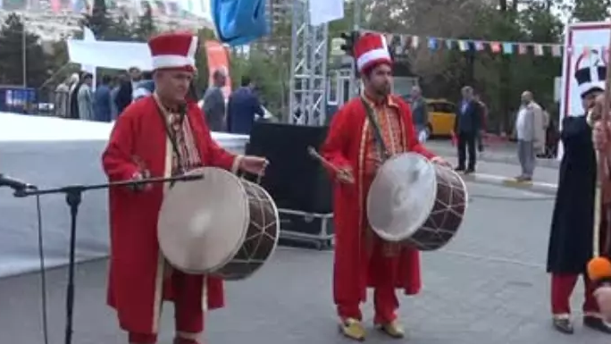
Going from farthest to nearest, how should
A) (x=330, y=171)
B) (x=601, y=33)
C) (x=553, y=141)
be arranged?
(x=553, y=141)
(x=601, y=33)
(x=330, y=171)

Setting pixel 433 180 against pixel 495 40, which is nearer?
pixel 433 180

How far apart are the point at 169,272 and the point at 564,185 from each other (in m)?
2.89

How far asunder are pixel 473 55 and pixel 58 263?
3119cm

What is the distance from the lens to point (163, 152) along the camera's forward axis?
17.8 ft

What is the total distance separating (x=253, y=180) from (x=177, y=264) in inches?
59.2

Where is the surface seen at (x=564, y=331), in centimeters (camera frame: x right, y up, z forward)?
(177, -108, 669)

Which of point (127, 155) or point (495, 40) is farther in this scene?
point (495, 40)

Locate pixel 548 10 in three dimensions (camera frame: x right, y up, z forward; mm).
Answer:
(9105, 6046, 36819)

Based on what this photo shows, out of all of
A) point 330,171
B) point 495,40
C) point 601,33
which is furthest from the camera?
point 495,40

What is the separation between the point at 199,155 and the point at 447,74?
34.4 m

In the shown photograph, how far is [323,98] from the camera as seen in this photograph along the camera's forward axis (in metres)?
11.1

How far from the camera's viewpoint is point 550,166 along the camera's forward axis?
23673 millimetres

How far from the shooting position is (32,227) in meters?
8.17

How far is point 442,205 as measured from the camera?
5898 mm

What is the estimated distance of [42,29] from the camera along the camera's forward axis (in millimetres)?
59707

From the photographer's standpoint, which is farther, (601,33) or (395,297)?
(601,33)

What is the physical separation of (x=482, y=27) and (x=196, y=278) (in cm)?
3226

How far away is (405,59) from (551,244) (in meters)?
33.5

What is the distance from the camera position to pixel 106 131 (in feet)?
31.3

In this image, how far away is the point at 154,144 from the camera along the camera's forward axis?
213 inches

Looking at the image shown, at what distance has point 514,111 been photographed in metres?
37.6

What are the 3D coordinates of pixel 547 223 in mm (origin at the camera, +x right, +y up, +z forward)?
(3137, -673, 12767)
